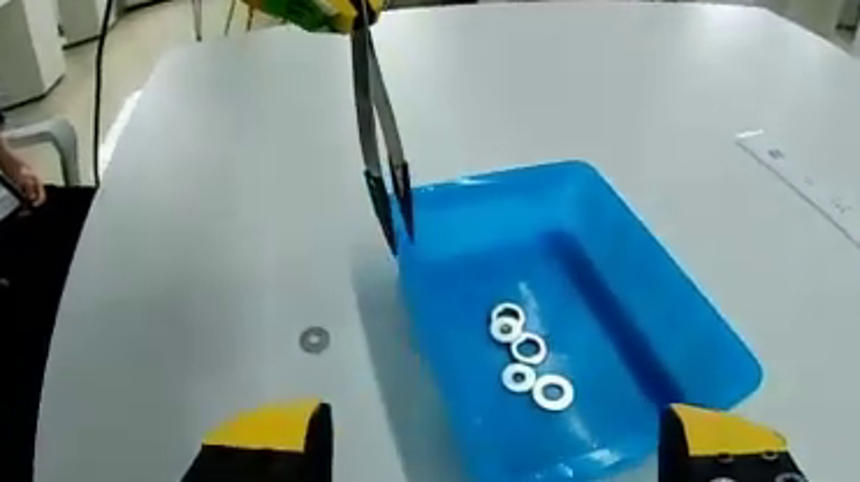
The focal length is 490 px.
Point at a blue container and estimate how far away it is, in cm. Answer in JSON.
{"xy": [548, 239], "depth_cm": 30.2}
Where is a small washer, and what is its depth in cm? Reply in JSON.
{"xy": [562, 390], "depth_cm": 21.8}
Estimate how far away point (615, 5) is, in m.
0.796
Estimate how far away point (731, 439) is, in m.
0.085
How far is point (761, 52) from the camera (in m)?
0.686
